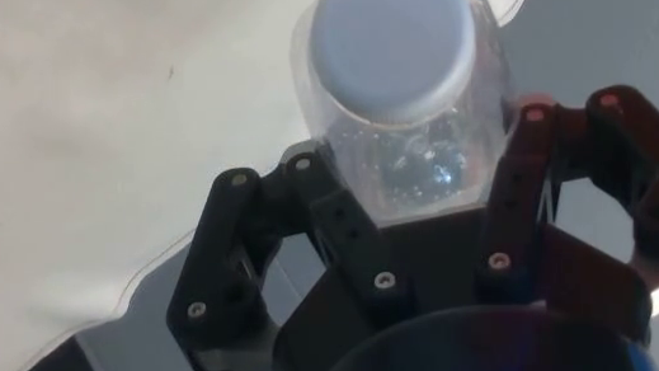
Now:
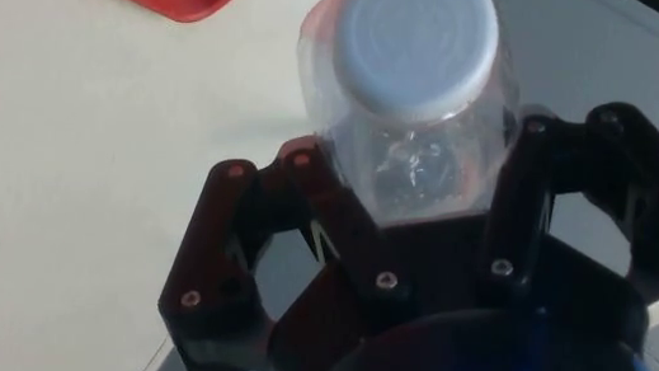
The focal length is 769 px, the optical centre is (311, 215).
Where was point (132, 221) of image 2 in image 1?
[281, 85]
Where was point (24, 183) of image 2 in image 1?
[232, 18]
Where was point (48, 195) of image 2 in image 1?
[241, 37]
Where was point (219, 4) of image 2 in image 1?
out of view
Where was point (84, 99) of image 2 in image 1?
out of view
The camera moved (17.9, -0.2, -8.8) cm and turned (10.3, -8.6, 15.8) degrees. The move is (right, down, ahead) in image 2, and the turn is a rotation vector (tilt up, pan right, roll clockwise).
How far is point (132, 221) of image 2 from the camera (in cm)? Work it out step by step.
Match in image 1: (281, 85)
Lens distortion: small
Without the rotation = (281, 85) rotated by (-10.3, 8.6, -15.8) degrees = (380, 220)
Shift in x = 380 − 132 = 248 px
Pixels from centre = 380 − 311 = 69 px
Depth = (focal length × move right − pixels from centre × move ahead) ÷ shift = (769 × 17.9 − 69 × (-8.8)) ÷ 248 = (13765.1 − (-607.2)) ÷ 248 = 14372.3 ÷ 248 = 58.0 cm
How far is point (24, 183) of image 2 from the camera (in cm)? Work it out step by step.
Match in image 1: (232, 18)
Lens distortion: small
Without the rotation = (232, 18) rotated by (-10.3, 8.6, -15.8) degrees = (317, 172)
Shift in x = 317 − 24 = 293 px
Pixels from centre = 317 − 311 = 6 px
Depth = (focal length × move right − pixels from centre × move ahead) ÷ shift = (769 × 17.9 − 6 × (-8.8)) ÷ 293 = (13765.1 − (-52.8)) ÷ 293 = 13817.9 ÷ 293 = 47.2 cm
